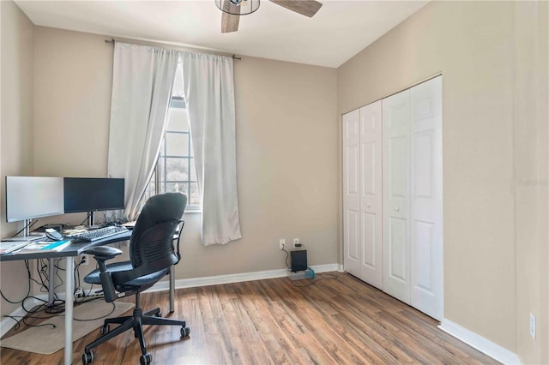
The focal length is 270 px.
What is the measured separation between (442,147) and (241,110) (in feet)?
7.29

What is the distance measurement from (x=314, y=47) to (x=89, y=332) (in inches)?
141

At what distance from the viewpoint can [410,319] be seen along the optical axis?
7.80 ft

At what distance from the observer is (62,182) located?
8.19 ft

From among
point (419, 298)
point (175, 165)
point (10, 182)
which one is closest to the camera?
point (10, 182)

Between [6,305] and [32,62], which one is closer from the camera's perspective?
[6,305]

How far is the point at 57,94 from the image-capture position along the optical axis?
2.77m

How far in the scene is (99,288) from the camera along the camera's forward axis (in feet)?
9.45

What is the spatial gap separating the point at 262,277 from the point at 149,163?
6.30 ft

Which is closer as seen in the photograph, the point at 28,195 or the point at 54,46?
the point at 28,195

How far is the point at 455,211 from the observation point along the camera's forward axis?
2.15 metres

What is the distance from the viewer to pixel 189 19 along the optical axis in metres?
2.62

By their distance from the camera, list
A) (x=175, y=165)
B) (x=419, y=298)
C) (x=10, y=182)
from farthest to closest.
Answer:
1. (x=175, y=165)
2. (x=419, y=298)
3. (x=10, y=182)

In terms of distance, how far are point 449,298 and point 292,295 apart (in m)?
1.46

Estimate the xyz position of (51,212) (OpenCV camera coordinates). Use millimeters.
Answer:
(-1973, 269, 2373)

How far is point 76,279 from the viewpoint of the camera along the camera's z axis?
9.25ft

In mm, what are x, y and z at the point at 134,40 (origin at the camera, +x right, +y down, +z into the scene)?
(-1564, -1583, 2996)

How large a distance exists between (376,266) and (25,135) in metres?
3.82

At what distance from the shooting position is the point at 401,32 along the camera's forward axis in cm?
269

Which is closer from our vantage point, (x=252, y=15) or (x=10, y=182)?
(x=10, y=182)

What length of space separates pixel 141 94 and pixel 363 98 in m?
2.56

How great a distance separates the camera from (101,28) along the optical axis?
278 centimetres

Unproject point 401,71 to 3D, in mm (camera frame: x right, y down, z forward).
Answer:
(1267, -1113, 2691)
